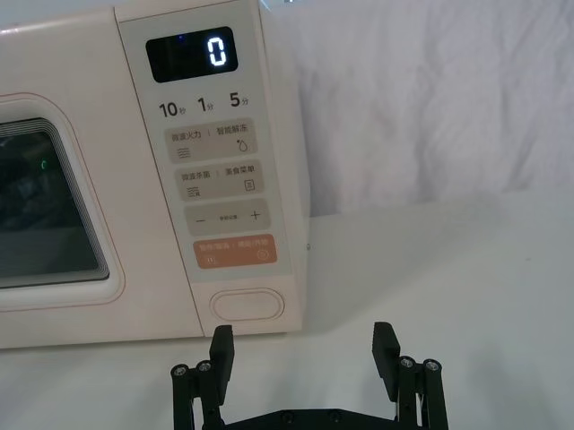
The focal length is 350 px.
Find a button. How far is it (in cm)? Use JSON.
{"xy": [262, 304], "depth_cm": 26.5}
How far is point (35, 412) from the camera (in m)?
0.252
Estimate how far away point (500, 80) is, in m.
0.523
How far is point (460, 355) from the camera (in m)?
0.250
